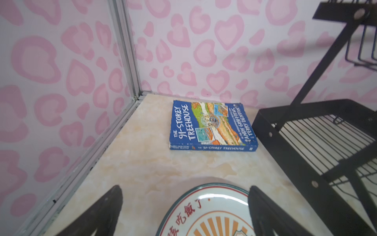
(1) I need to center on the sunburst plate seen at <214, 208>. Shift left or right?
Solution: Right, no doubt.
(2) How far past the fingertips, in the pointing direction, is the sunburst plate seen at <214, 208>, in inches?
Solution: Roughly 2.6in ahead of the tips.
